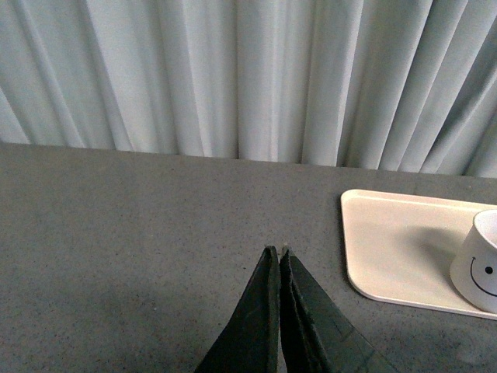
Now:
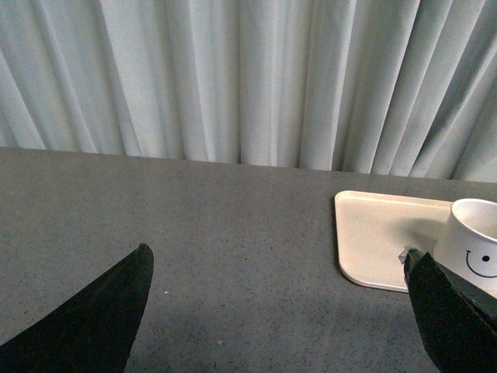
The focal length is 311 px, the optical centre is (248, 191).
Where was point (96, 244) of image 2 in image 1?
[79, 251]
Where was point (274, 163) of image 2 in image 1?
[275, 157]
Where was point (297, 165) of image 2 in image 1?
[299, 160]
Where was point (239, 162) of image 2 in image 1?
[237, 157]
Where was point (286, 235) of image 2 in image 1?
[289, 239]
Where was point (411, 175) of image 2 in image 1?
[422, 171]
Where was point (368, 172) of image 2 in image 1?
[376, 167]
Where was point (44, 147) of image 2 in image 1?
[28, 141]
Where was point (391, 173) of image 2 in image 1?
[401, 169]
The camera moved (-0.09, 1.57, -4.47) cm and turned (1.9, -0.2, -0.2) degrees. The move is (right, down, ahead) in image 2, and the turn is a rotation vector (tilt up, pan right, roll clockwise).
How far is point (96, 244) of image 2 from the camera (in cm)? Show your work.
Match in image 1: (79, 251)
Lens distortion: small
Without the rotation = (79, 251) rotated by (-1.9, 0.2, 0.2) degrees = (79, 261)
Disparity in x = 79 − 96 = -17 px
Pixels from centre = 79 − 248 = -169 px
Depth = (focal length × move right − pixels from centre × move ahead) / disparity = (311 × (-0.09) − (-169) × (-4.47)) / (-17) = (-27.99 − 755.43) / (-17) = -783.42 / (-17) = 46.1 cm
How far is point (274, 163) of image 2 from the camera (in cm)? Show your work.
Match in image 1: (275, 157)
Lens distortion: small
Without the rotation = (275, 157) rotated by (-1.9, 0.2, 0.2) degrees = (276, 167)
Disparity in y = 167 − 163 = 4 px, too small to triangulate
Depth ≈ 69.8 cm
